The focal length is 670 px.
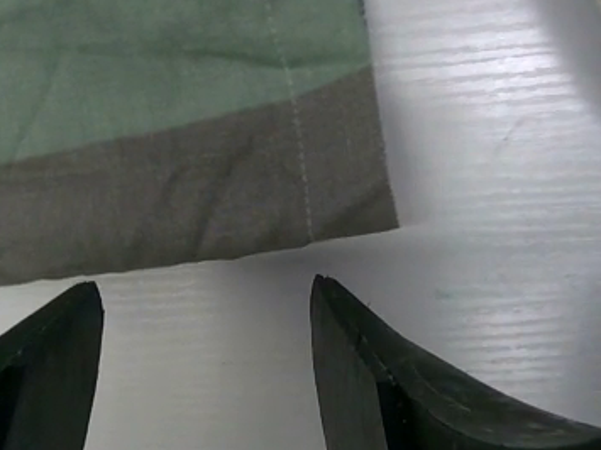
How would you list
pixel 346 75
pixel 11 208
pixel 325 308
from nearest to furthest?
pixel 325 308
pixel 346 75
pixel 11 208

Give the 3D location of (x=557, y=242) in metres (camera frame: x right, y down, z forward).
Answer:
(0.067, 0.005, 0.183)

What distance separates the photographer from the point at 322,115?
7.00 inches

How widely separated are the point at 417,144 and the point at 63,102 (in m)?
0.102

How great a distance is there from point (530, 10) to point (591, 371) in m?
0.096

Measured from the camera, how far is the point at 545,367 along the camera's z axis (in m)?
0.188

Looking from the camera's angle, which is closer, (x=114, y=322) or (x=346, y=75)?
(x=346, y=75)

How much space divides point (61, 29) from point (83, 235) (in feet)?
0.200

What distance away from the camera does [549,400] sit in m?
0.189

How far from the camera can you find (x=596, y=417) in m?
0.188

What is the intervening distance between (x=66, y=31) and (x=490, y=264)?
5.34 inches

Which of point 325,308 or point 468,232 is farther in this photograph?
point 468,232

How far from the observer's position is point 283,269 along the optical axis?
0.190m

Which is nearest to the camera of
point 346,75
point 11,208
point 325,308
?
point 325,308

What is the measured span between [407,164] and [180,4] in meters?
0.076

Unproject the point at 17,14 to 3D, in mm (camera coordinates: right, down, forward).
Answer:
(-84, -63, 189)

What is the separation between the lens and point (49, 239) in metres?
0.196

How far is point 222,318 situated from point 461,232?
0.070 metres

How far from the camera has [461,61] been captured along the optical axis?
17.8 centimetres

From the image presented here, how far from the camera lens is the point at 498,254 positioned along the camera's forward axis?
18.5 cm

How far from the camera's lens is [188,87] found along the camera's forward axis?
183 mm

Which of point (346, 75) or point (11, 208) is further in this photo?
point (11, 208)

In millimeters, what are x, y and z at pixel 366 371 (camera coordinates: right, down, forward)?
(9, 20, 94)
